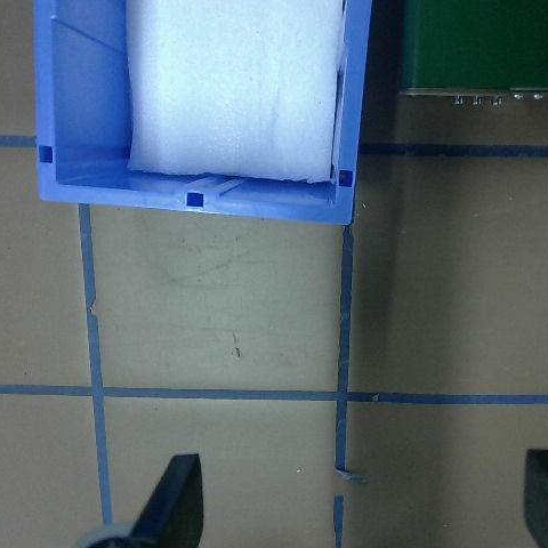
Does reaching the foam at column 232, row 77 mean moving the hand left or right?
Left.
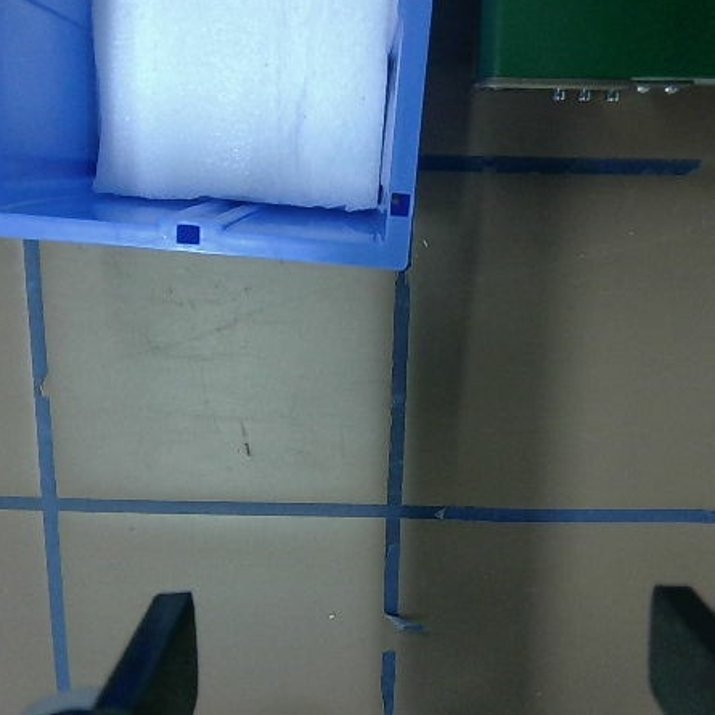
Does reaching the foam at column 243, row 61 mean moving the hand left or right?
Left.
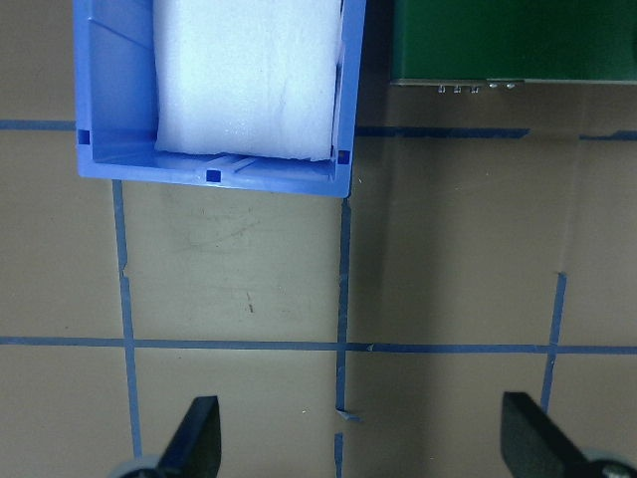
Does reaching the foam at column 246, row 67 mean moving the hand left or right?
Left.
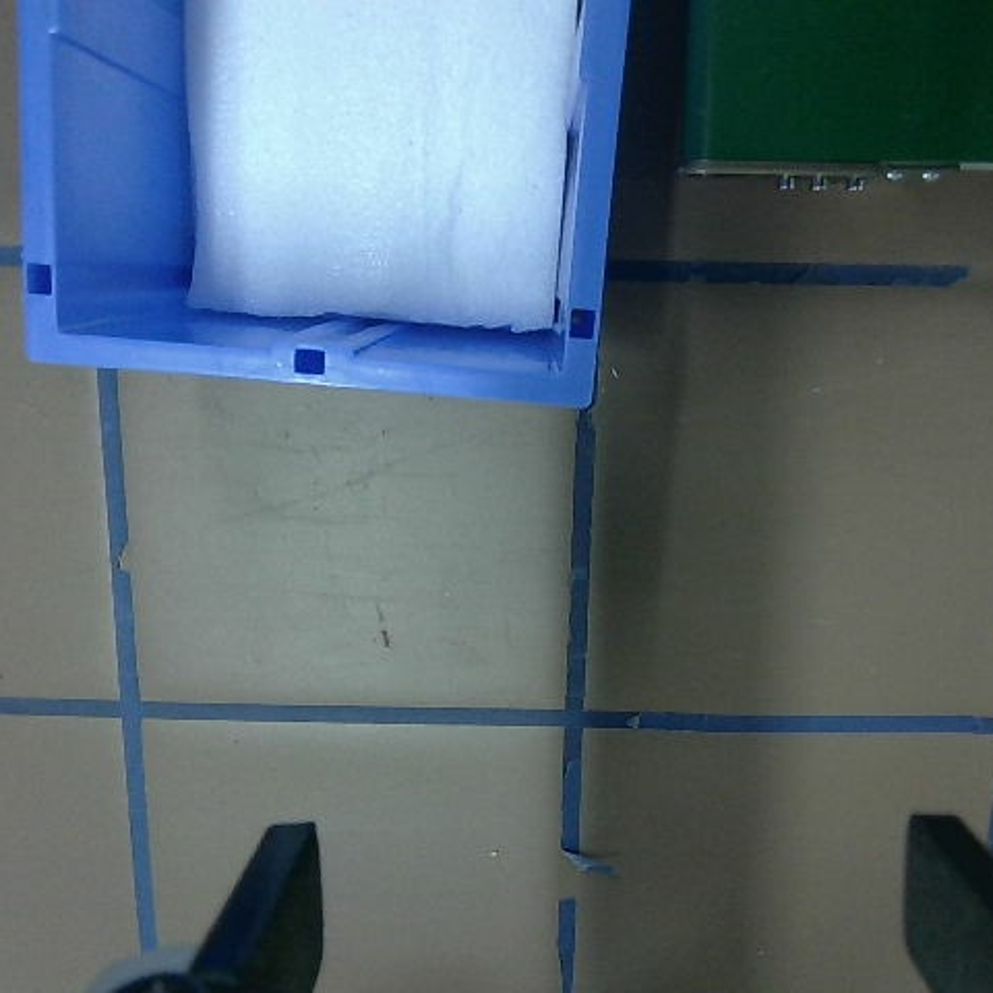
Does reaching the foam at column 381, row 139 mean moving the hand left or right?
Left.
